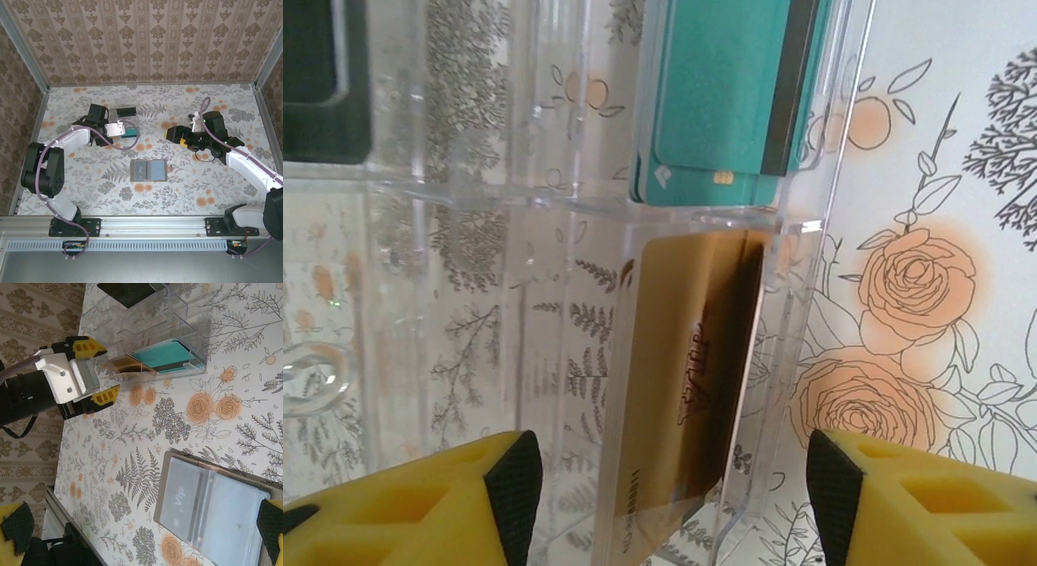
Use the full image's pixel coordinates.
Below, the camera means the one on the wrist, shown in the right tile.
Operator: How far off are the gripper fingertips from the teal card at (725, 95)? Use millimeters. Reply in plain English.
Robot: Looks like 74 mm.
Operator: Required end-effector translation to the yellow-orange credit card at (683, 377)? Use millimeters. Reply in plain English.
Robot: Go 3 mm to the right, 1 mm up and 23 mm forward.
